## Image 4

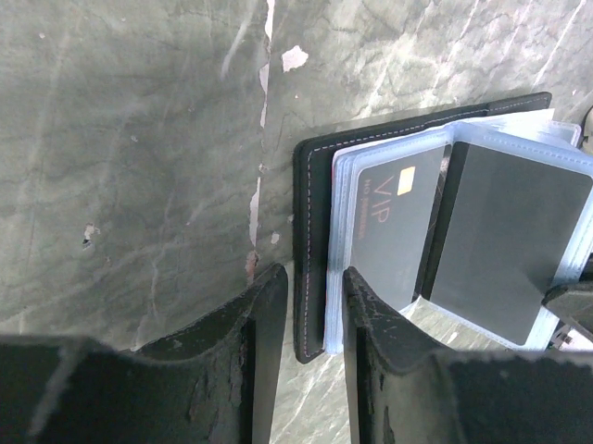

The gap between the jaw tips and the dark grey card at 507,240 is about nine centimetres.
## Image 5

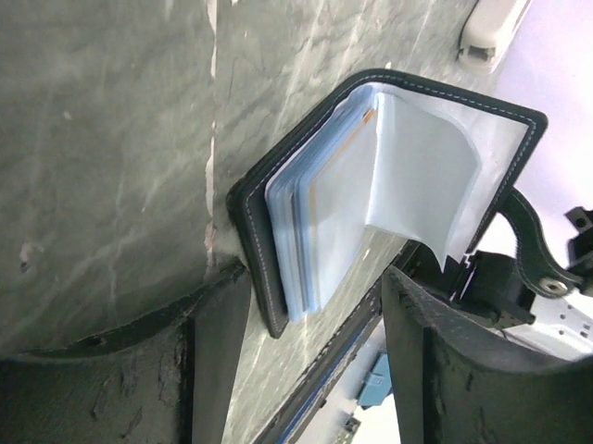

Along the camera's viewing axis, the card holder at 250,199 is thirteen centimetres out.
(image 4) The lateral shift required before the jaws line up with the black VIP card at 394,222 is three centimetres to the right.
